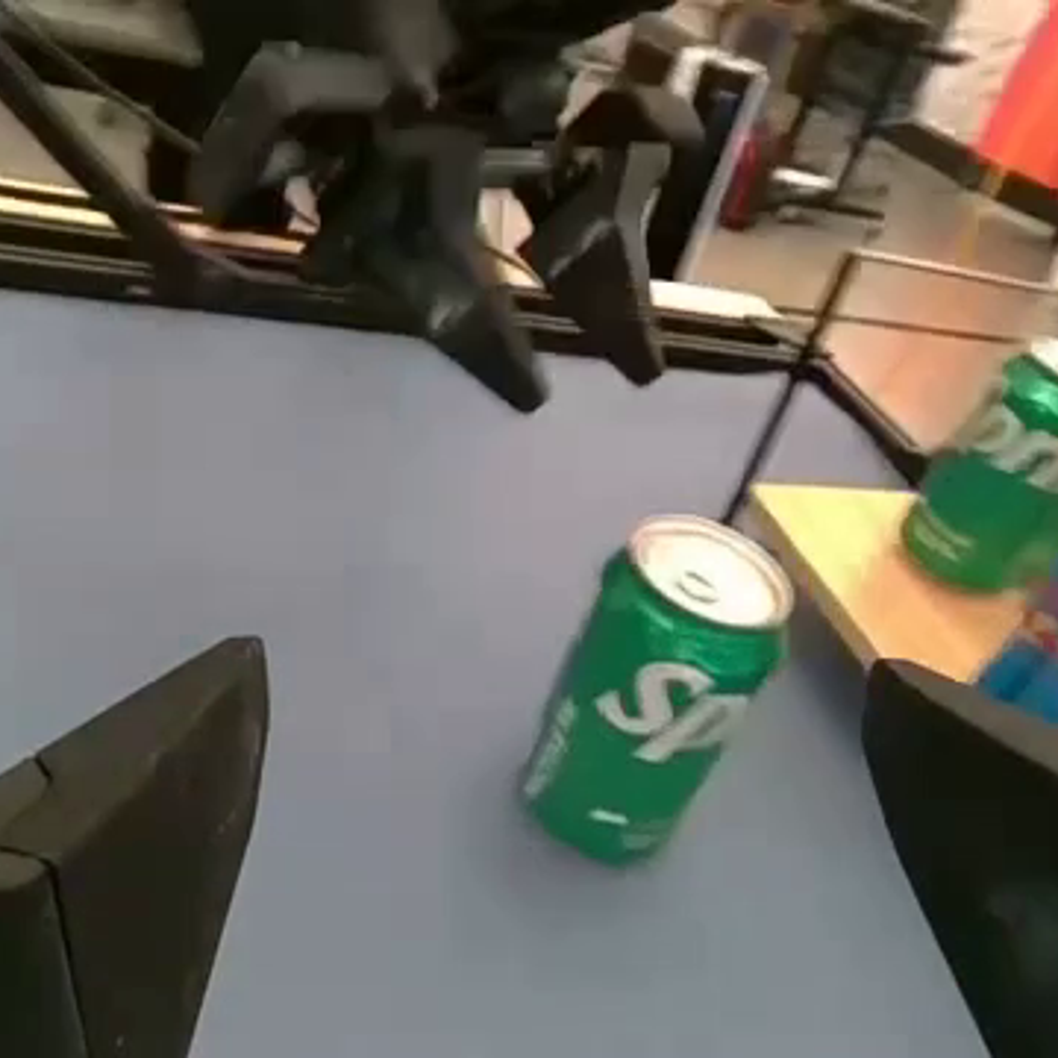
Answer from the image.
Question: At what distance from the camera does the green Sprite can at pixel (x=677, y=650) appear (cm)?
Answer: Looks like 29.2 centimetres.

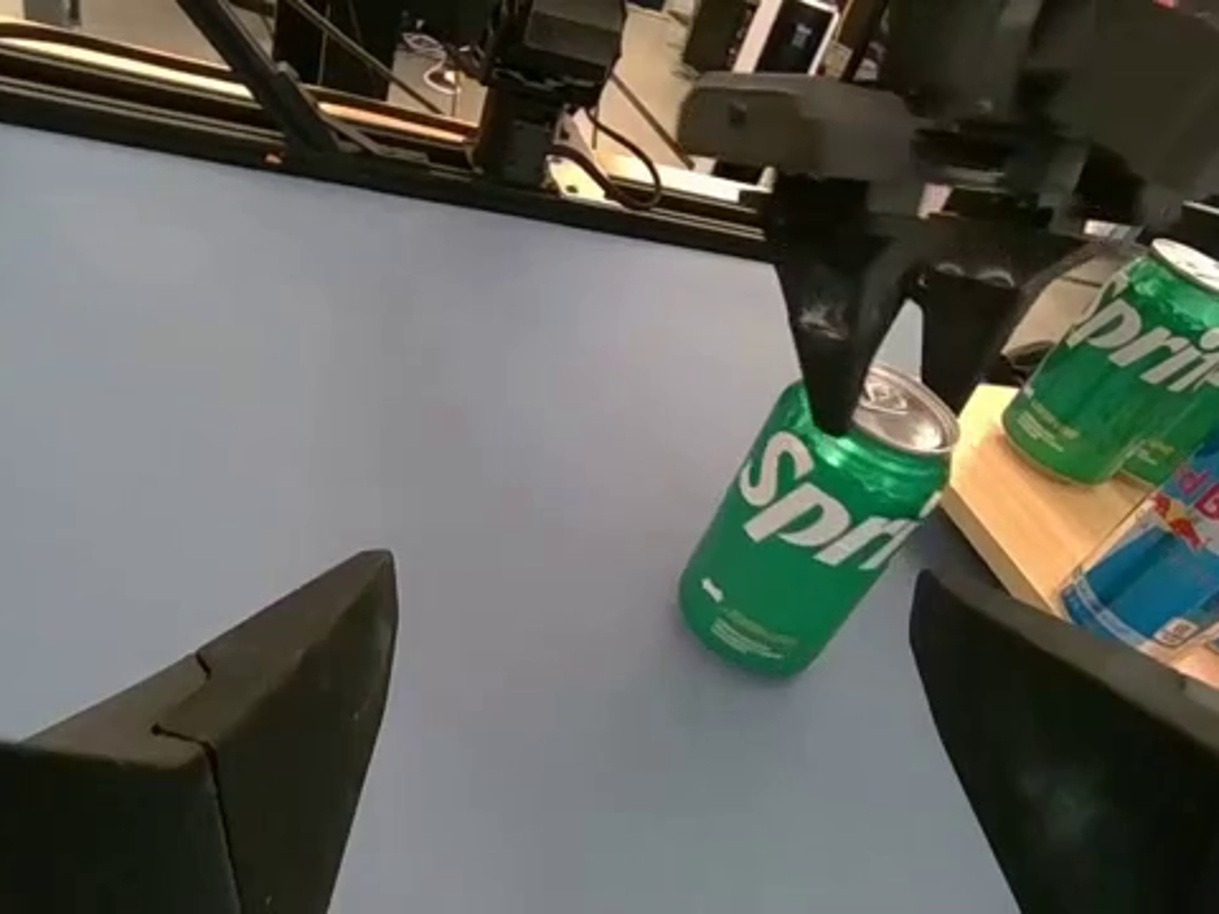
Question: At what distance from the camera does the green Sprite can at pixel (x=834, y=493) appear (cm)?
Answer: Looks like 26.8 centimetres.

